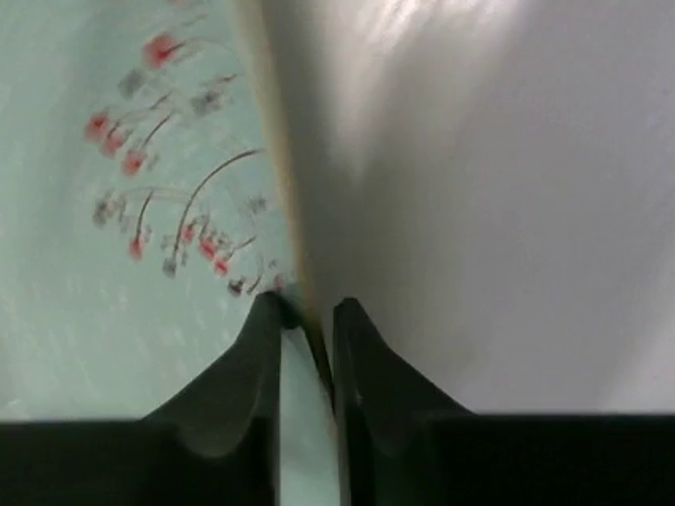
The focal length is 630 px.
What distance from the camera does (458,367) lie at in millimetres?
157

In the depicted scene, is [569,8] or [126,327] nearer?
[569,8]

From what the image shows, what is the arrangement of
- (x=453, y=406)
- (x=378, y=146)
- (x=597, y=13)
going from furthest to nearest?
(x=378, y=146) > (x=597, y=13) > (x=453, y=406)

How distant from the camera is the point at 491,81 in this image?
124mm

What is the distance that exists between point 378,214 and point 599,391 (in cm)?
6.6

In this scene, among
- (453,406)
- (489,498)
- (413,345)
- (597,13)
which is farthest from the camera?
(413,345)

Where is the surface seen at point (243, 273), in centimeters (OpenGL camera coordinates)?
(-2.3, -0.5, -15.1)

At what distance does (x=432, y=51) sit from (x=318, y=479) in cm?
11.0

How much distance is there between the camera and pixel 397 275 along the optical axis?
0.150 metres

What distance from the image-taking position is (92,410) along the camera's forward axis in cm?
18.5

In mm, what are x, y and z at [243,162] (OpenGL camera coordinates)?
(-21, 21, -141)

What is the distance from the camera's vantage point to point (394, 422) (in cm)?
7.6

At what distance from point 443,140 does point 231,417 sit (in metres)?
0.078

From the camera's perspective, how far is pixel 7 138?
0.156 meters

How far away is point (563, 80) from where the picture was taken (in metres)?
0.121

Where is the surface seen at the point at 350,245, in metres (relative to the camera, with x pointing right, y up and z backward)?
(0.003, 0.002, -0.150)

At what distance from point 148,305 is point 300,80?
7.2 cm

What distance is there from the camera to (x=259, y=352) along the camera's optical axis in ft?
0.346

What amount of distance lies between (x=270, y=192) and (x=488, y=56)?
55 mm

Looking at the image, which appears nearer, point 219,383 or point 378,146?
point 219,383

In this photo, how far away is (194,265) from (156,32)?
0.056 meters

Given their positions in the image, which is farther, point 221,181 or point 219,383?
point 221,181

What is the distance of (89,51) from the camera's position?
0.139m
